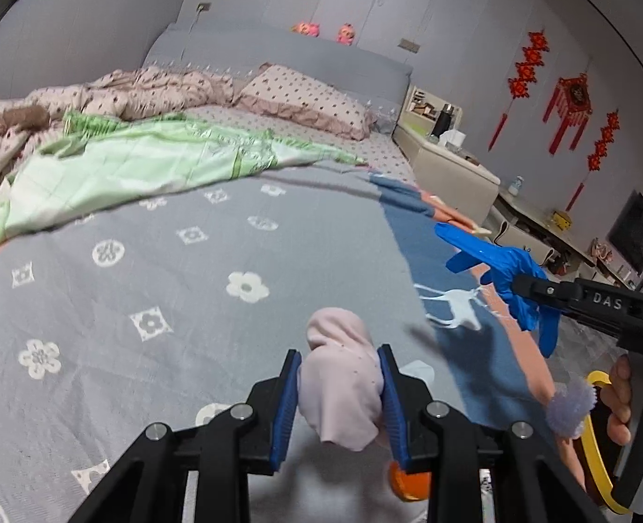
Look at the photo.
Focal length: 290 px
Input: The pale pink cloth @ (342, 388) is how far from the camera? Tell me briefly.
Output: The camera is 3.5 inches from the pale pink cloth @ (342, 388).
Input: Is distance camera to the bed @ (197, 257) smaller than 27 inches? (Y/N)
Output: Y
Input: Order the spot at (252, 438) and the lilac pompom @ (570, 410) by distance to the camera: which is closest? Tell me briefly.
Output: The spot at (252, 438) is nearer the lens.
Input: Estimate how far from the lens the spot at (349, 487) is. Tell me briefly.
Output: Around 6.2 inches.
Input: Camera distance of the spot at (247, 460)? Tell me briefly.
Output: Close to 2.3 inches.
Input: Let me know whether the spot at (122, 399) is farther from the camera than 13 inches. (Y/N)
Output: N
